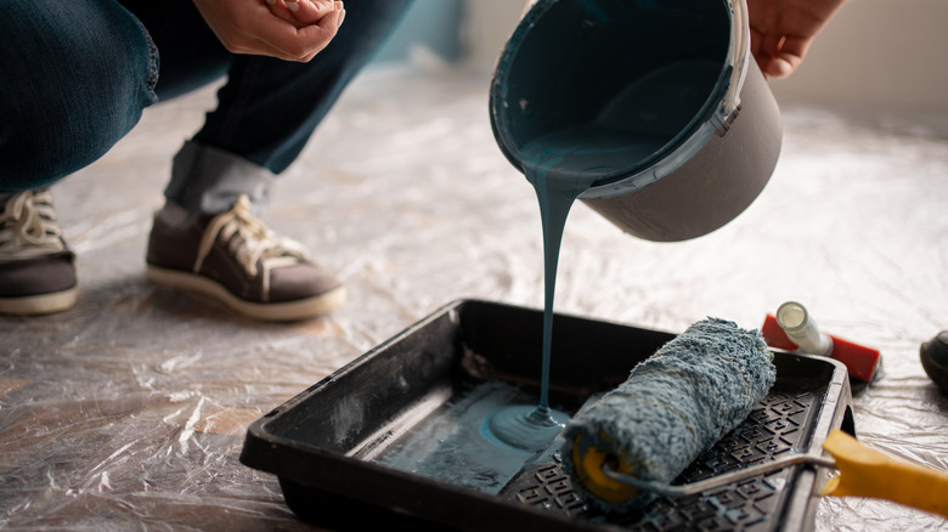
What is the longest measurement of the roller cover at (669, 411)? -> Best guess, 0.19 meters.
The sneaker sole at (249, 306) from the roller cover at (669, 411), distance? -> Roughly 0.59 meters in a straight line.
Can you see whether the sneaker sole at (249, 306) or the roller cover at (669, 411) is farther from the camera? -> The sneaker sole sits farther back.
